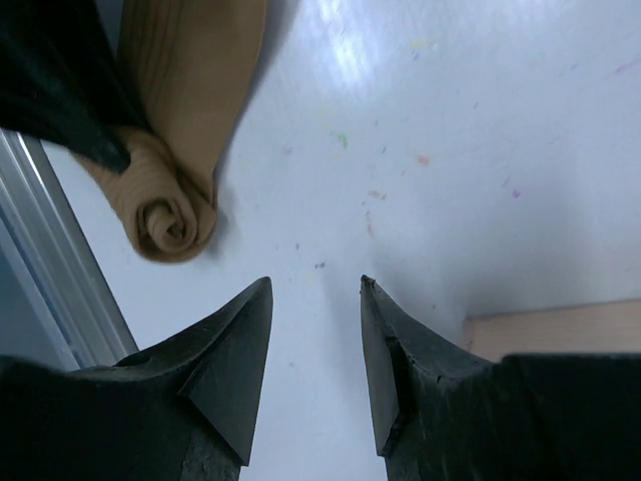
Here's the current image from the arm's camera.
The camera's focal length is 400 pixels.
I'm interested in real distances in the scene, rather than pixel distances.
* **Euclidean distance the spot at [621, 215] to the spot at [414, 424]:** 5.8 inches
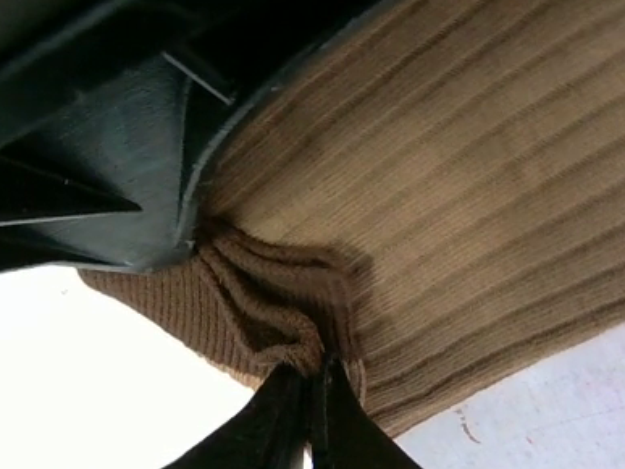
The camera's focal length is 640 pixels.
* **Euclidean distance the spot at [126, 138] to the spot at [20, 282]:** 4.8 inches
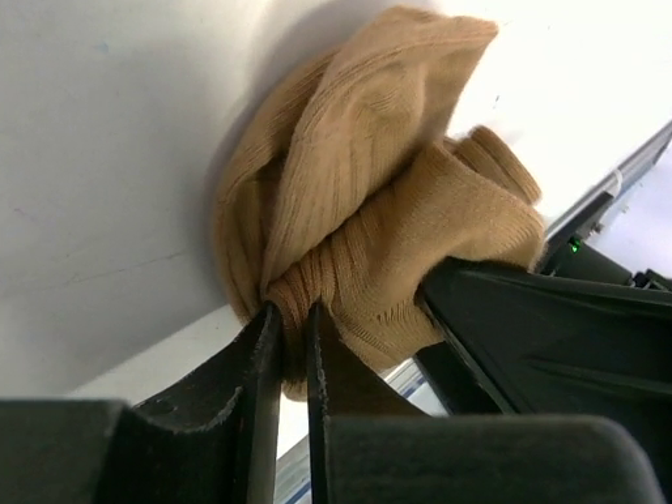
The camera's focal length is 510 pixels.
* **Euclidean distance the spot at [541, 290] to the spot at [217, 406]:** 3.9 inches
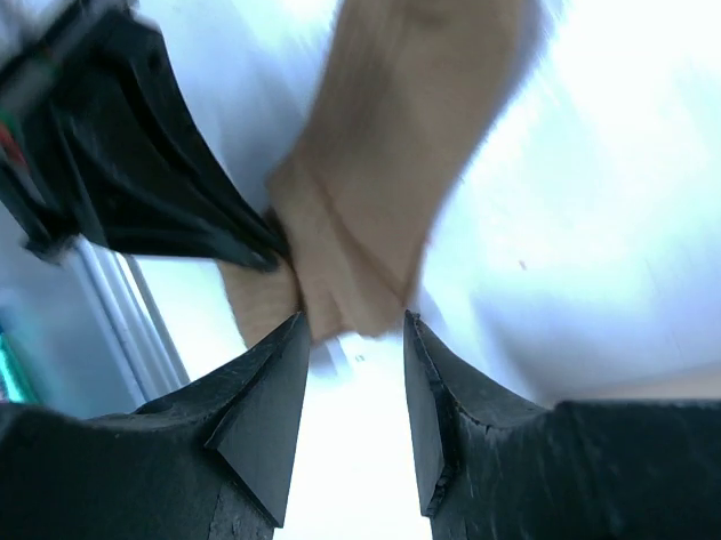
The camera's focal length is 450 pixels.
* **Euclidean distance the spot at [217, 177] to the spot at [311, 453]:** 7.2 inches
